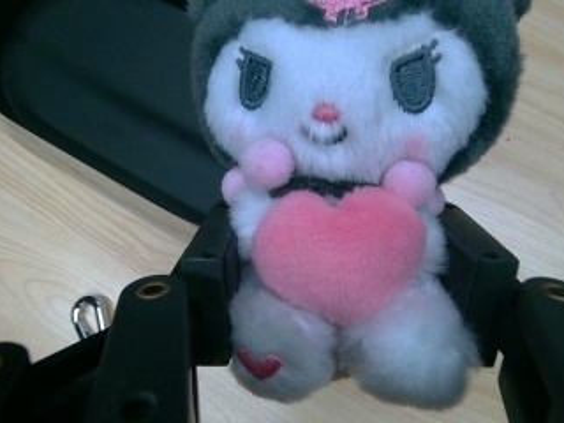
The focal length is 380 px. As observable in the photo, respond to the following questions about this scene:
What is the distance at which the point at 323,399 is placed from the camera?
0.233 m

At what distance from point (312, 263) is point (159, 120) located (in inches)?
9.63

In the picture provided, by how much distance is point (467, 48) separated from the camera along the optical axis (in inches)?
2.80

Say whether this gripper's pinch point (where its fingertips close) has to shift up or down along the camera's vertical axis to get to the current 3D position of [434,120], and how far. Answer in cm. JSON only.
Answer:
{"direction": "up", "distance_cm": 2.4}

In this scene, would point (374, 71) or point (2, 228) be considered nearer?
point (374, 71)

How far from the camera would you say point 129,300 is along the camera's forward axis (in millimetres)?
69

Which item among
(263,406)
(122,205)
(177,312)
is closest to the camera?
(177,312)

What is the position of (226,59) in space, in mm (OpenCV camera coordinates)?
(-11, -31, 79)

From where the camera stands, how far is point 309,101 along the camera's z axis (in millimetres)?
74

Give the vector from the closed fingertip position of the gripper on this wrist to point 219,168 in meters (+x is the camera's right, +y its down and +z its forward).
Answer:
(-0.058, -0.037, 0.160)

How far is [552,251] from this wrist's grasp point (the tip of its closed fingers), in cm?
20.3

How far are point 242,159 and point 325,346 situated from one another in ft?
0.137

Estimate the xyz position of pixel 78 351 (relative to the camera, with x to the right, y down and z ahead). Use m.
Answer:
(-0.035, 0.024, 0.067)

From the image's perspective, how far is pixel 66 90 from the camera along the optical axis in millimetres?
300

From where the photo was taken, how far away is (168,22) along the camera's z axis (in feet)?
0.989

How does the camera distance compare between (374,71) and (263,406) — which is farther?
(263,406)

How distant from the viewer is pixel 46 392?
6.2 centimetres

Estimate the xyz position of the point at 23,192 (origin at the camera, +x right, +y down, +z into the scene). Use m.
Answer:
(-0.187, -0.014, 0.286)

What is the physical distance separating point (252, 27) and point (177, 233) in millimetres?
209

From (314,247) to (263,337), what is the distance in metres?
0.021

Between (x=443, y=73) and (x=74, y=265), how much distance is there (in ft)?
0.887

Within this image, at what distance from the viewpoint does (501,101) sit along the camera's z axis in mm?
76

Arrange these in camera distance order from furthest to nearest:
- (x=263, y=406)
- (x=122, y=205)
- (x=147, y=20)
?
(x=147, y=20) → (x=122, y=205) → (x=263, y=406)

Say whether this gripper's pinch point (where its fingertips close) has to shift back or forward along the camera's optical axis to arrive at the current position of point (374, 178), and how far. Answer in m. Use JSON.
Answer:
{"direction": "back", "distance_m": 0.033}

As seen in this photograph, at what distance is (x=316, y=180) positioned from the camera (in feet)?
0.266

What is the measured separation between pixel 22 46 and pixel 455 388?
14.91 inches

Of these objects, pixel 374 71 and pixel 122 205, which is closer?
pixel 374 71
